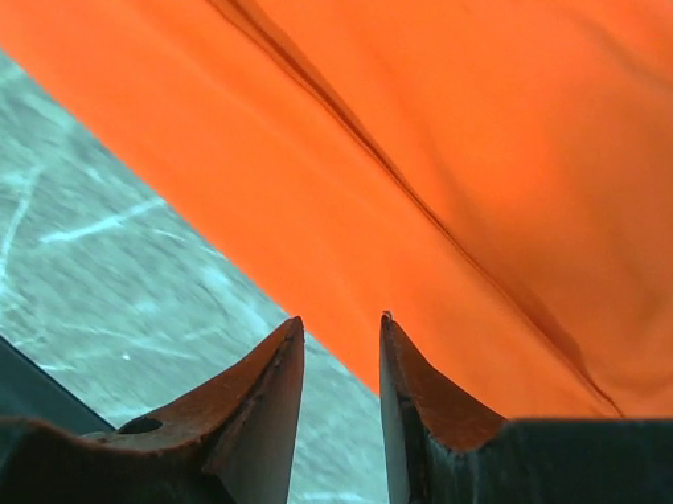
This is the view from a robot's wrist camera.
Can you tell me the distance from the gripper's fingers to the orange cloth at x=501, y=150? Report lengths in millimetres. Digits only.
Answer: 98
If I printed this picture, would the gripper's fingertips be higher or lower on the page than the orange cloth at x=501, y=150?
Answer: lower
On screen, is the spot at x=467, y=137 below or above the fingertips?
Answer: above
